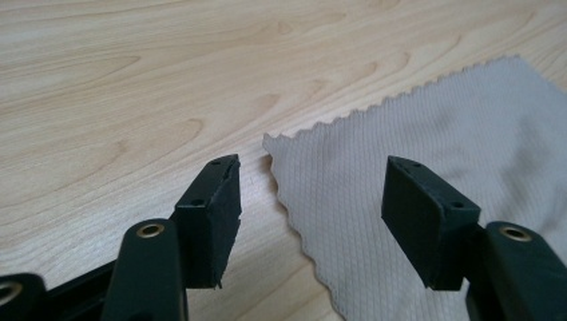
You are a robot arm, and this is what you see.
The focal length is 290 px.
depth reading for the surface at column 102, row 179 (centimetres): 14.3
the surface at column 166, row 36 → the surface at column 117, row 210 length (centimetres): 12.5
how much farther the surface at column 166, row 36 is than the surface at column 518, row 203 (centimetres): 2.8
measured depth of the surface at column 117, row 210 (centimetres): 13.6
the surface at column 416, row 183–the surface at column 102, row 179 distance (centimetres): 14.1
